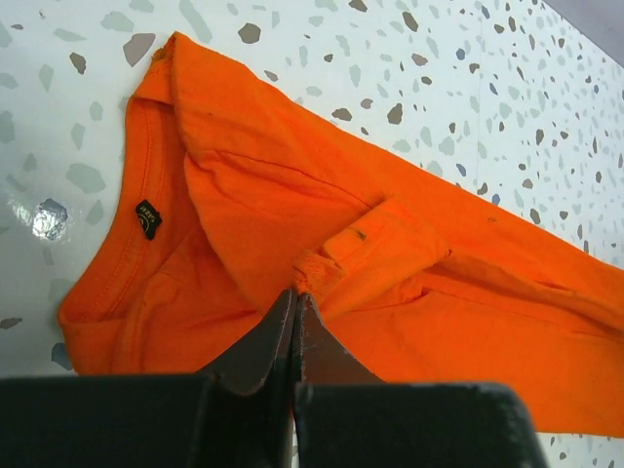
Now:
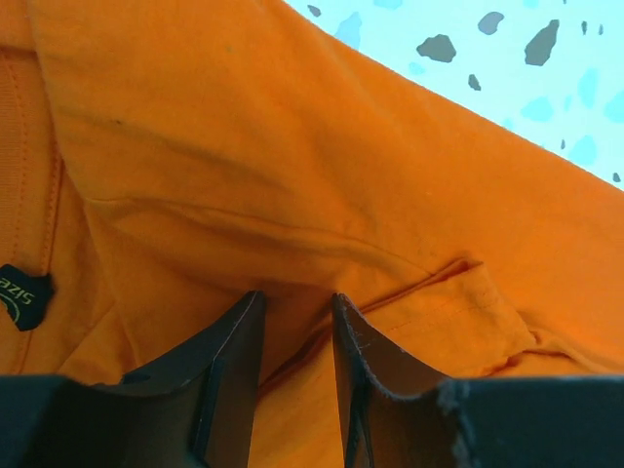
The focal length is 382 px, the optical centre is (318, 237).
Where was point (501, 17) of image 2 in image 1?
[371, 101]
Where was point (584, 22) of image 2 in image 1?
[414, 105]
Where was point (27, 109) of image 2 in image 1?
[154, 132]
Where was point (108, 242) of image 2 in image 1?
[190, 195]
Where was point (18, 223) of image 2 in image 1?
[145, 185]
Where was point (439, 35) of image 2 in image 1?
[342, 108]
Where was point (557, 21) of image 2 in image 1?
[400, 104]
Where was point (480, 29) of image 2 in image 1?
[362, 106]
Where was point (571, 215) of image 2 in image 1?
[433, 199]
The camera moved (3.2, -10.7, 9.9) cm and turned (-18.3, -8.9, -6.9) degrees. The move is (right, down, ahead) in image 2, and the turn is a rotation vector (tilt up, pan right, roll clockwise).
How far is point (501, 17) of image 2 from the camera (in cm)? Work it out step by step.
In image 1: (371, 101)
Lens distortion: small
Corrected for the turn = (371, 101) rotated by (18.3, 8.9, 6.9) degrees = (479, -57)
Shift in y = -57 - 17 = -74 px
Pixels from centre = -57 - 237 = -294 px
Depth = (focal length × move down - pixels from centre × move ahead) / shift = (382 × (-10.7) - (-294) × 9.9) / (-74) = (-4087.4 - (-2910.6)) / (-74) = -1176.8 / (-74) = 15.9 cm
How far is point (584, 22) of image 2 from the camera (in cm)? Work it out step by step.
In image 1: (414, 105)
Lens distortion: small
Corrected for the turn = (414, 105) rotated by (18.3, 8.9, 6.9) degrees = (534, -48)
Shift in y = -48 - 22 = -70 px
Pixels from centre = -48 - 237 = -285 px
Depth = (focal length × move down - pixels from centre × move ahead) / shift = (382 × (-10.7) - (-285) × 9.9) / (-70) = (-4087.4 - (-2821.5)) / (-70) = -1265.9 / (-70) = 18.1 cm
